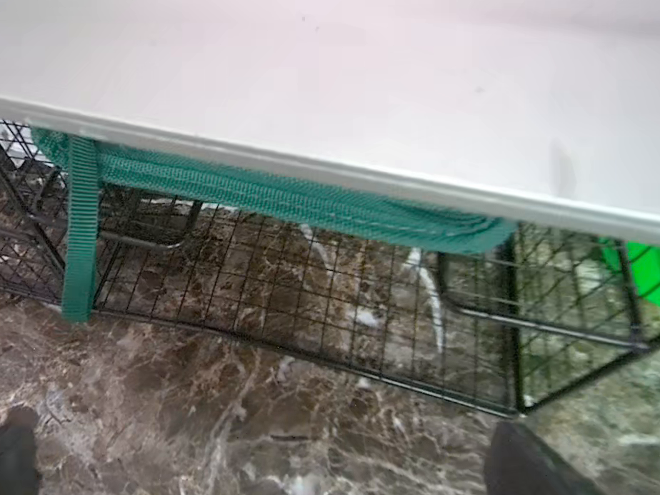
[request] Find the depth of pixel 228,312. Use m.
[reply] I'd say 0.258 m.
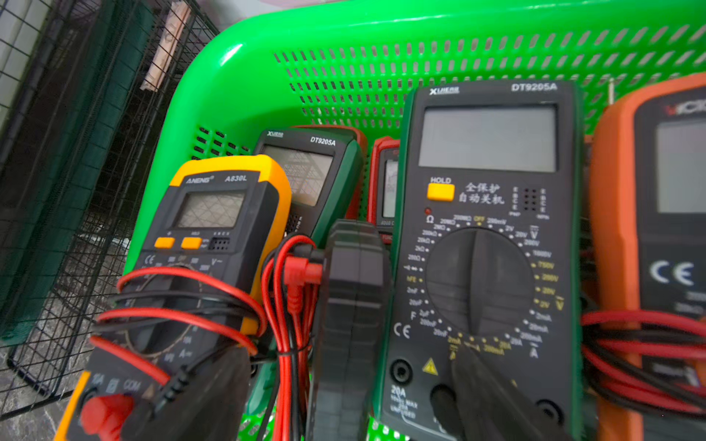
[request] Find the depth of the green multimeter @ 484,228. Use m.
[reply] I'd say 0.115 m.
